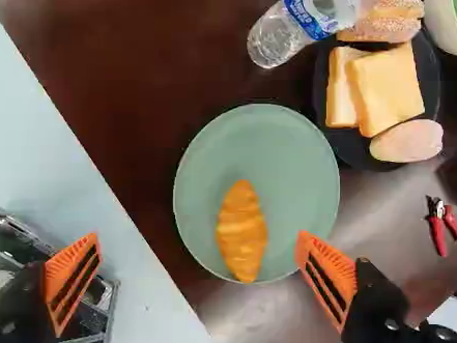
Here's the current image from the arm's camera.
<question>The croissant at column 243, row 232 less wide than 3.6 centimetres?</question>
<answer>nope</answer>
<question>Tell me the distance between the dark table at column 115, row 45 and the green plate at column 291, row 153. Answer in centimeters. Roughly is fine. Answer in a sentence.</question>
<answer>The distance of the dark table at column 115, row 45 from the green plate at column 291, row 153 is about 28 centimetres.</answer>
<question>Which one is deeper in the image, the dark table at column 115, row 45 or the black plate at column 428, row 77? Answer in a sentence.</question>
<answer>Of the black plate at column 428, row 77 and the dark table at column 115, row 45, the more remote from the camera is the black plate.</answer>
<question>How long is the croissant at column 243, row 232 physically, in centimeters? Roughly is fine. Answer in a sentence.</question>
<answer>The span of the croissant at column 243, row 232 along its longest direction is 14 centimetres.</answer>
